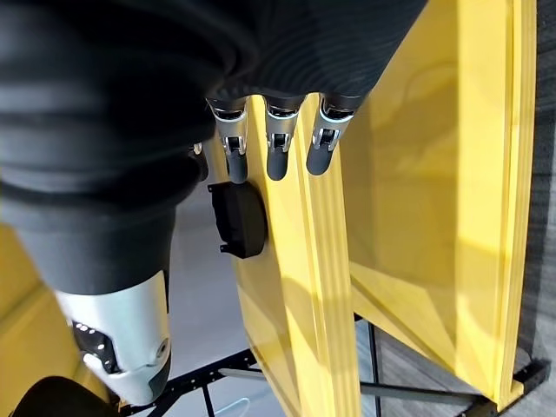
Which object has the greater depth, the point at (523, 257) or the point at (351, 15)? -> The point at (523, 257) is deeper.
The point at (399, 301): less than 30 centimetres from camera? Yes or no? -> No.
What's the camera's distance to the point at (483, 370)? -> Looks like 48.5 centimetres.
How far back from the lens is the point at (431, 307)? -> About 56.0 centimetres from the camera.
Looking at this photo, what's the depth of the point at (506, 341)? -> 44.8 centimetres or so.
